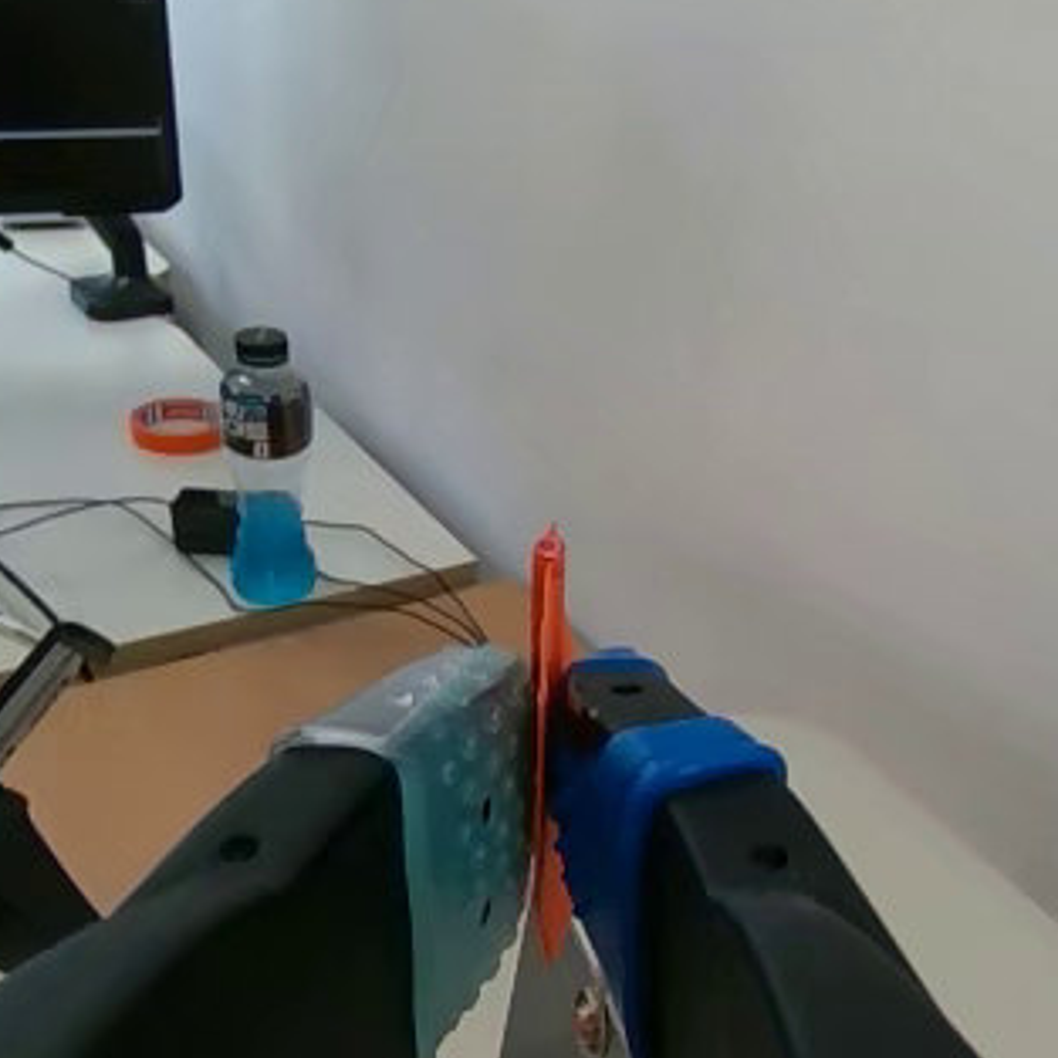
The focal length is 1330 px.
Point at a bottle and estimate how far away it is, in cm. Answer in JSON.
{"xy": [265, 407], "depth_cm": 99.9}
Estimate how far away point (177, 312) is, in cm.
164.2
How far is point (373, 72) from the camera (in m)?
1.166
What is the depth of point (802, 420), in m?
0.842
